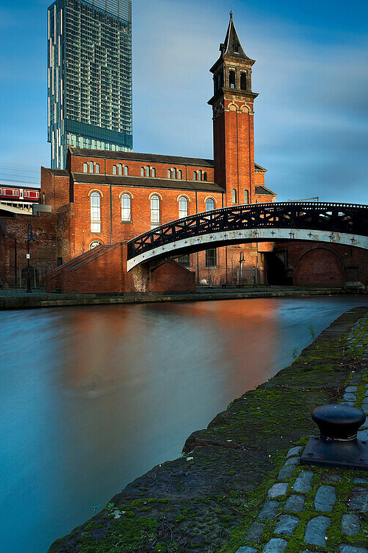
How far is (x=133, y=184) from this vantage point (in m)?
36.0

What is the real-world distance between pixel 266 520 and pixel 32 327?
13.1 metres

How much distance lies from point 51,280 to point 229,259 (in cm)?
1780

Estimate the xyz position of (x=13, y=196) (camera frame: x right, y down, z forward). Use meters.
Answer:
(-17.08, -8.13, 42.27)

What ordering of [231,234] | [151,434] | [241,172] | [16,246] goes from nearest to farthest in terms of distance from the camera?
[151,434] < [231,234] < [16,246] < [241,172]

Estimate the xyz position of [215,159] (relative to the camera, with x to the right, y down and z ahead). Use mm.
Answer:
(3153, -11702, 41003)

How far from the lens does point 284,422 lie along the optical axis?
3061 millimetres

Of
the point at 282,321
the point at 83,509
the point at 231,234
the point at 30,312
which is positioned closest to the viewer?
the point at 83,509

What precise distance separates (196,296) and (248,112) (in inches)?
884

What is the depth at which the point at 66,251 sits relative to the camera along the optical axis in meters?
34.0

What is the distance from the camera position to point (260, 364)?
316 inches

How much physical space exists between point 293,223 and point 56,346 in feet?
45.5

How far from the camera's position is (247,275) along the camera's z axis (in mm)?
38220

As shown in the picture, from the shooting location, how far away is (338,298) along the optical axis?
2617cm

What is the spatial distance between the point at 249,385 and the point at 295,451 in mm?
4131

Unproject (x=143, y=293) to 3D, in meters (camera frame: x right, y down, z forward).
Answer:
(-2.47, 0.94, 26.05)

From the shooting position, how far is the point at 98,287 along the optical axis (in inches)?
957

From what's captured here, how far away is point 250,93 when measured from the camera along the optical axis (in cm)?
3859

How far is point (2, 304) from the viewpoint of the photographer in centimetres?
1808

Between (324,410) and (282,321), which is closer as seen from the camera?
(324,410)

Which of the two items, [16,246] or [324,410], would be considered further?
[16,246]

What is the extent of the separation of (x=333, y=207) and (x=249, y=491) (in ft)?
58.9

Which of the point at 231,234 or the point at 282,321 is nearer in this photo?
the point at 282,321
